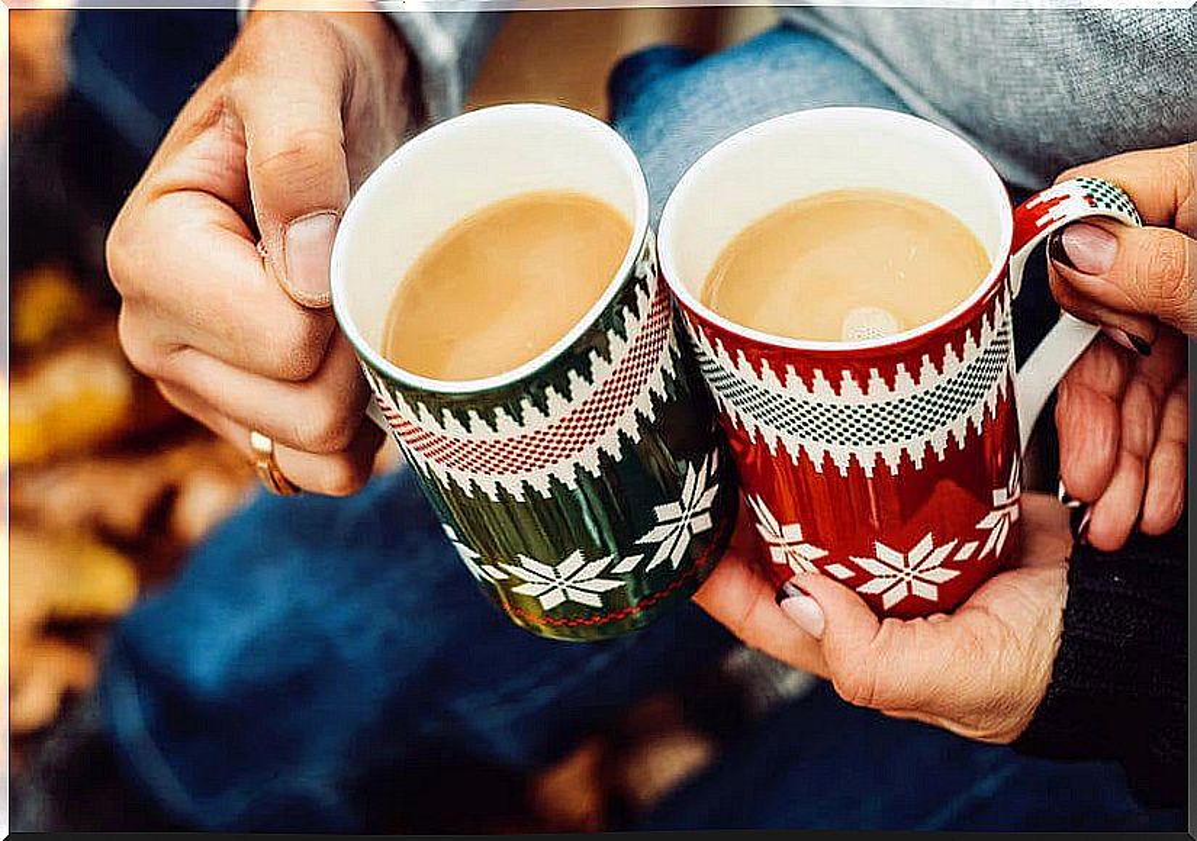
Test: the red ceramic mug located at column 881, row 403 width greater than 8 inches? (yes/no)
No.
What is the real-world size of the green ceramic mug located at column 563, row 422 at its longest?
4.8 inches.
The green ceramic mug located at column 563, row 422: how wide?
2.6 inches.
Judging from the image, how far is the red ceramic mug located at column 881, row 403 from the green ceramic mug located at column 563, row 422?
2.7 inches.
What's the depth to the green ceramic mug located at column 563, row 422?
16.5 inches.
